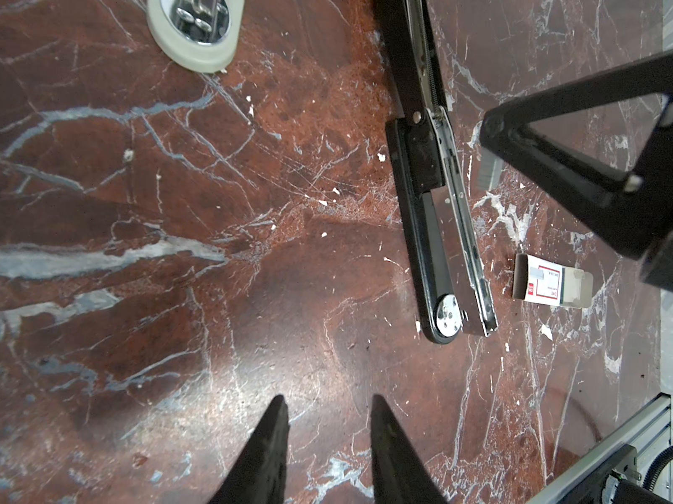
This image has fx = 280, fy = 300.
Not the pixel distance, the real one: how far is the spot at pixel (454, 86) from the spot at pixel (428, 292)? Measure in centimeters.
15.2 centimeters

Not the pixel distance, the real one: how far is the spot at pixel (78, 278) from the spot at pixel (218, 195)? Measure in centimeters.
6.3 centimeters

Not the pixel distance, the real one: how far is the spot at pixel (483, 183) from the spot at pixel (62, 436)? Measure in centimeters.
29.5 centimeters

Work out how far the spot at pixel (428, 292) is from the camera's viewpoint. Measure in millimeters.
200 millimeters

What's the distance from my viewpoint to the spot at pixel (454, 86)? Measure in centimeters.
22.5 centimeters

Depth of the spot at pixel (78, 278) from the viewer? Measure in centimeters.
10.9 centimeters

